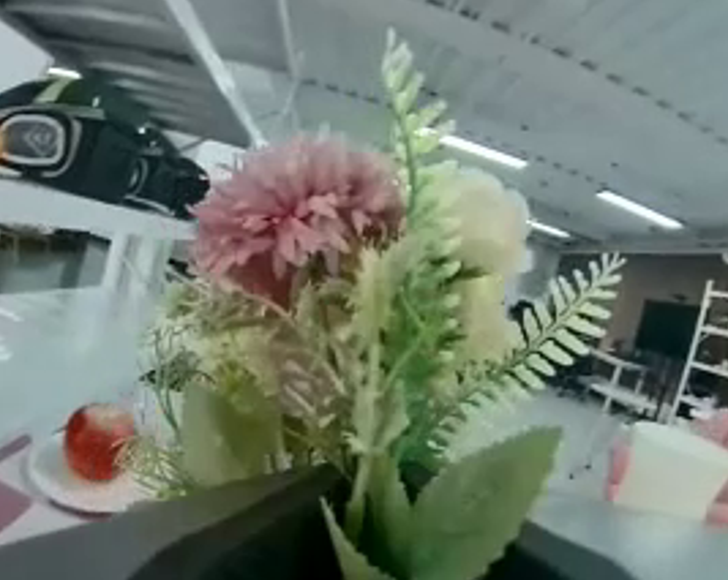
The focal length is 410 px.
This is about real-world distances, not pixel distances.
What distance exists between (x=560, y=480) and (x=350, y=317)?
10.312 feet

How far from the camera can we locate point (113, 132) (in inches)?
31.05

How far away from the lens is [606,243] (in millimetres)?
5375

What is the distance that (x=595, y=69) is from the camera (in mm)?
2563

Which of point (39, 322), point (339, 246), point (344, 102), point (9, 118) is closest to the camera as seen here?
point (339, 246)

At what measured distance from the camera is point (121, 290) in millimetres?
1846

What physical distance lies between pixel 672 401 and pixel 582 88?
387.9 cm

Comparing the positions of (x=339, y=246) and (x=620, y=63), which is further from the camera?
(x=620, y=63)

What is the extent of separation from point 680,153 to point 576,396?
347.5cm

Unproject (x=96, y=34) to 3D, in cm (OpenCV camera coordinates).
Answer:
(-69.1, -65.2, 83.6)

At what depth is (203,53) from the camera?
2.669 ft

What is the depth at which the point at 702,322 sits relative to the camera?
404.2 centimetres

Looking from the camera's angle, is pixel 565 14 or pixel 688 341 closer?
pixel 565 14

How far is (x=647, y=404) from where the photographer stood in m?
4.38

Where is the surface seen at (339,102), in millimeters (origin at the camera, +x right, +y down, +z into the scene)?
(-294, -2232, 4584)

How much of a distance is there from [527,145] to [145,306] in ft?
13.93

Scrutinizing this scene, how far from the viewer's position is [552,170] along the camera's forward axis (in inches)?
187.87

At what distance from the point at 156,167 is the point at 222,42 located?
2.906ft

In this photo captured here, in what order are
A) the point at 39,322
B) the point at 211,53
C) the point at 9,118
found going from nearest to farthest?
the point at 9,118
the point at 211,53
the point at 39,322

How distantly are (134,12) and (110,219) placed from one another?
1.535ft

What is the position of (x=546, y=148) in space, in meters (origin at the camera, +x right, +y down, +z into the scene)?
(2.062, -1.588, 4.246)

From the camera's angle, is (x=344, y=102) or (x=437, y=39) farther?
(x=344, y=102)

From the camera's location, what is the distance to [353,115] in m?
4.78
